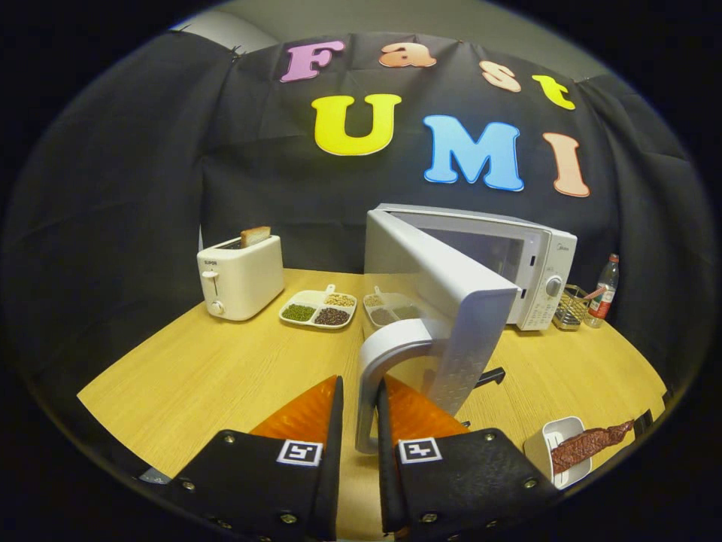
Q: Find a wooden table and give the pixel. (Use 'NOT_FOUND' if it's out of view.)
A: 210,376
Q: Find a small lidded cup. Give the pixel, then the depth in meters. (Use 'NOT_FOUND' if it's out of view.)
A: NOT_FOUND
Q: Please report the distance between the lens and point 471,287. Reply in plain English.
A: Point 471,287 has a depth from the camera of 0.093 m.
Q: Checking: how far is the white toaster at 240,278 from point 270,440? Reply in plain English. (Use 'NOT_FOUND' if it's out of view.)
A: Between the white toaster at 240,278 and point 270,440, the distance is 0.422 m.
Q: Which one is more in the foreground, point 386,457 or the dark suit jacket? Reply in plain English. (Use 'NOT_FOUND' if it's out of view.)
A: NOT_FOUND
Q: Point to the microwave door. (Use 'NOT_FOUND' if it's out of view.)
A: 443,301
